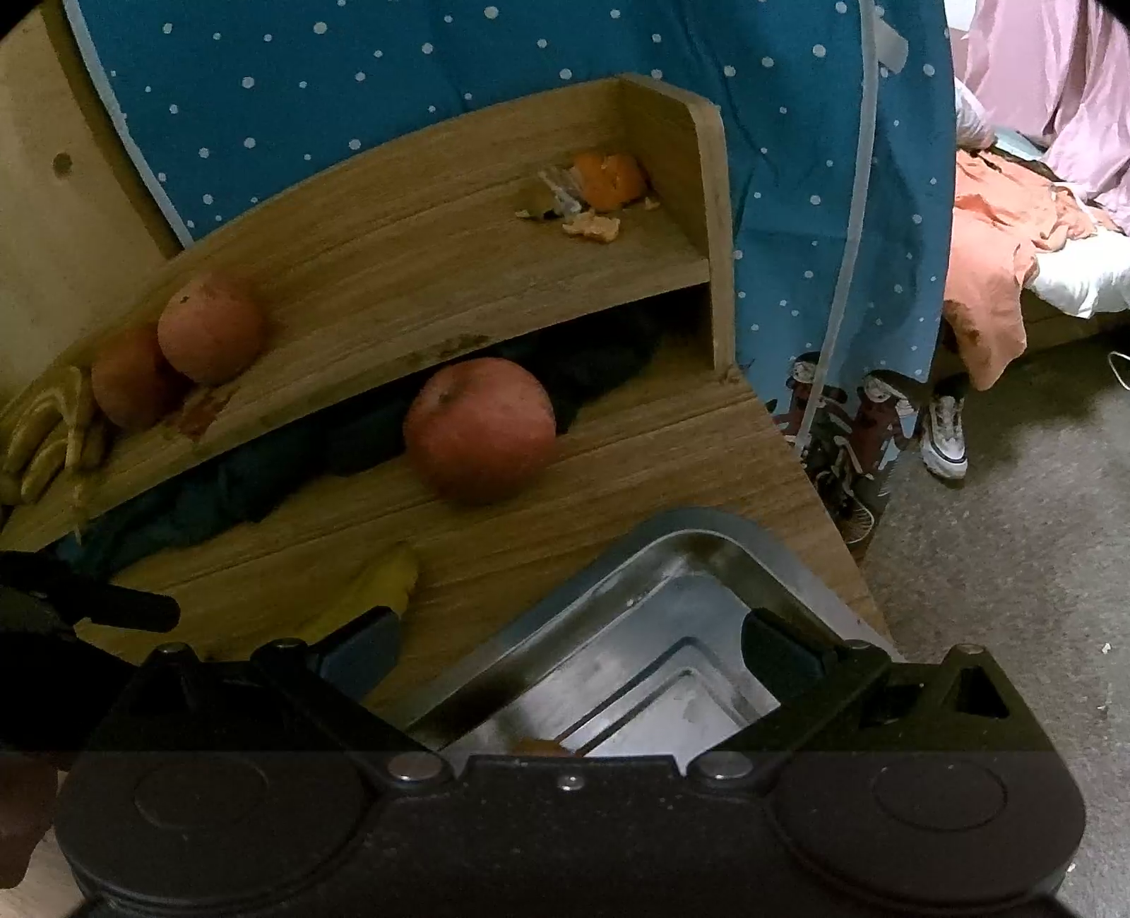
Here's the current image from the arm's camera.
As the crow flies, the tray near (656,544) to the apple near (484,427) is 8.0cm.
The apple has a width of 6.6cm.
